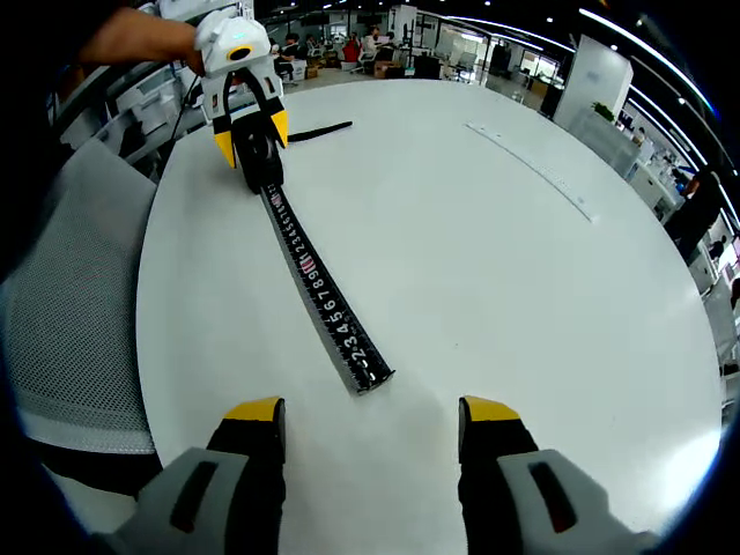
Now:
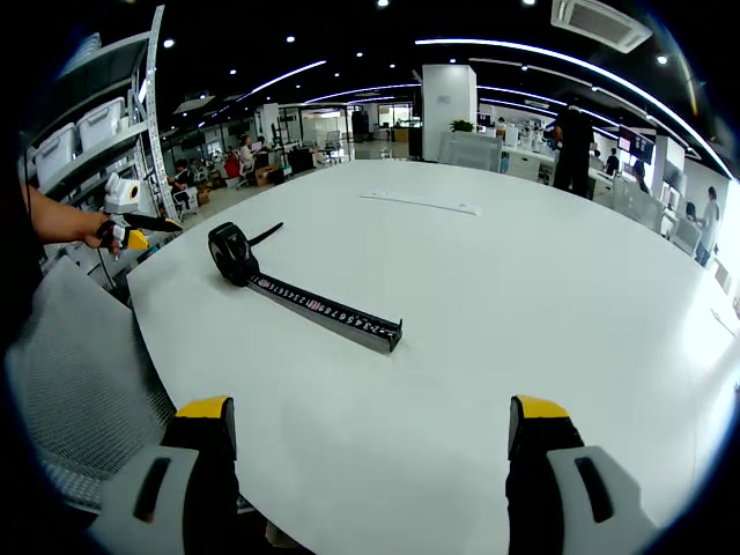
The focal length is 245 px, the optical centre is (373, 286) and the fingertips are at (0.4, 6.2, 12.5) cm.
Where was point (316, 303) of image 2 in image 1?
[311, 263]
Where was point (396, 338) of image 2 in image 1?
[381, 384]
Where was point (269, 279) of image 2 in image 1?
[283, 197]
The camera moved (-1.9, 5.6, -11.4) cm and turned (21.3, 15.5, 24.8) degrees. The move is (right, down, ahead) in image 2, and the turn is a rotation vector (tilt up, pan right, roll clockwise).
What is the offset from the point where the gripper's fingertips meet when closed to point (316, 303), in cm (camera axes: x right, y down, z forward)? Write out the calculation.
Match in image 1: (311, 263)
Lens distortion: small
Corrected for the turn = (311, 263) rotated by (-21.3, -15.5, -24.8) degrees = (245, 407)
Shift in y = 407 - 303 = 104 px
Pixels from centre = 407 - 286 = 121 px
Depth = (focal length * move down - pixels from centre * move ahead) / shift = (245 * 5.6 - 121 * (-11.4)) / 104 = (1372 - (-1379.4)) / 104 = 2751.4 / 104 = 26.5 cm
Right of the camera ~ -6.3 cm
Down from the camera ~ 1.9 cm
From the fingertips = (right, down, depth) - fingertips = (-6.3, 1.9, 26.5) - (0.4, 6.2, 12.5) = (-6.7, -4.3, 14.0) cm
If I closed now, would that point be between the fingertips? no
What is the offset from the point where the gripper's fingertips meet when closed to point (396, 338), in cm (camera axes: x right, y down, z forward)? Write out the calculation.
Match in image 1: (381, 384)
Lens distortion: small
Corrected for the turn = (381, 384) rotated by (-21.3, -15.5, -24.8) degrees = (384, 512)
Shift in y = 512 - 338 = 174 px
Pixels from centre = 512 - 286 = 226 px
Depth = (focal length * move down - pixels from centre * move ahead) / shift = (245 * 5.6 - 226 * (-11.4)) / 174 = (1372 - (-2576.4)) / 174 = 3948.4 / 174 = 22.7 cm
Right of the camera = (x - centre x) * depth / focal length = (396 - 373) * 22.7 / 245 = 2.1 cm
Down from the camera = (y - centre y) * depth / focal length = (338 - 286) * 22.7 / 245 = 4.8 cm
From the fingertips = (right, down, depth) - fingertips = (2.1, 4.8, 22.7) - (0.4, 6.2, 12.5) = (1.7, -1.4, 10.2) cm
If I closed now, would that point be between the fingertips? no
